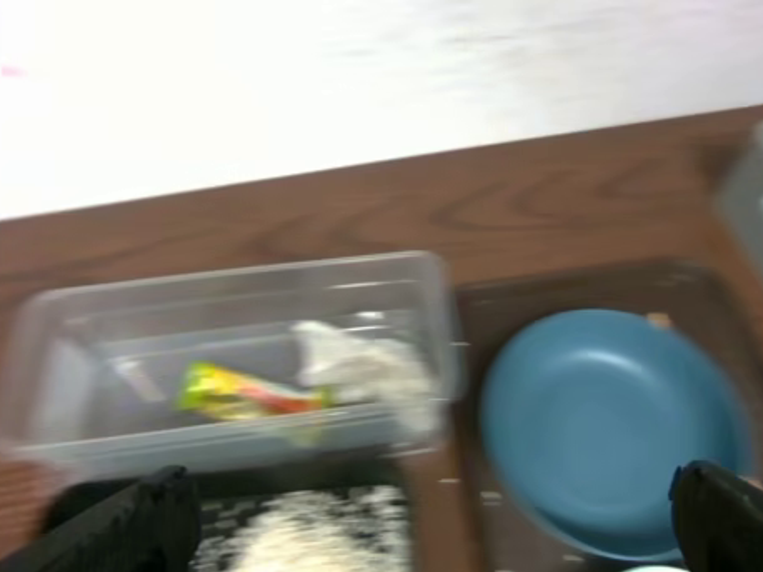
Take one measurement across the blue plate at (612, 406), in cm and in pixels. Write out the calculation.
Physical size ≈ 19.7 cm
Edges: (534, 519), (685, 340)
Size in pixels = √((685 - 534)² + (519 - 340)²) = 234 px
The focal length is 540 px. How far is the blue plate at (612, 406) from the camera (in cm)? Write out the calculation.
Depth = focal length · physical size / size in pixels = 540 · 19.7 / 234 = 45.5 cm
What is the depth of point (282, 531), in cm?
41.6
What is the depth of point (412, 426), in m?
0.419
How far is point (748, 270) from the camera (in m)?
0.564
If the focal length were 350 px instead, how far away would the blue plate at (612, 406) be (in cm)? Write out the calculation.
Depth = focal length · physical size / size in pixels = 350 · 19.7 / 234 = 29.5 cm
